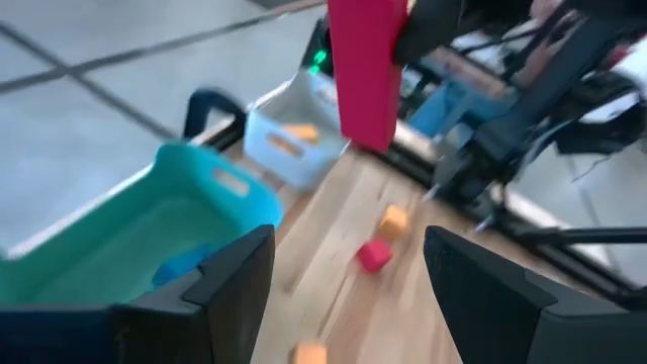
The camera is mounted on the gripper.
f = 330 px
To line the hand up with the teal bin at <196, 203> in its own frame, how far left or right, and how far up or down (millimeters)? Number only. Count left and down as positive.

159, 93

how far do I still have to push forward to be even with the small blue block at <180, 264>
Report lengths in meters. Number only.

0.160

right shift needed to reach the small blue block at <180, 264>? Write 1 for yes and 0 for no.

0

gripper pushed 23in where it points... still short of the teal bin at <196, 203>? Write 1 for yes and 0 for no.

0

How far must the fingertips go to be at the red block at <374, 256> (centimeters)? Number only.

30.4

